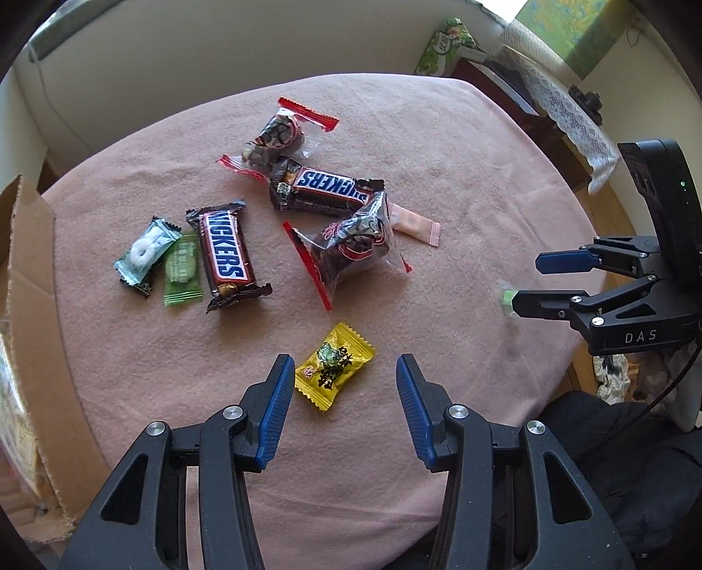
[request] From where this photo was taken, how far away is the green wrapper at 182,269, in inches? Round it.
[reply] roughly 6in
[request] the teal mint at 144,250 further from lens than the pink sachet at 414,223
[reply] no
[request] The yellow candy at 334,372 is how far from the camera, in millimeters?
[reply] roughly 140mm
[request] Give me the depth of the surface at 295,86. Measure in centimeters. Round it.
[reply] roughly 23cm
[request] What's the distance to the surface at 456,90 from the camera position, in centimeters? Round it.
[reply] roughly 31cm
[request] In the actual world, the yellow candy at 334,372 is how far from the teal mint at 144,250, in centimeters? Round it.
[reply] roughly 14cm
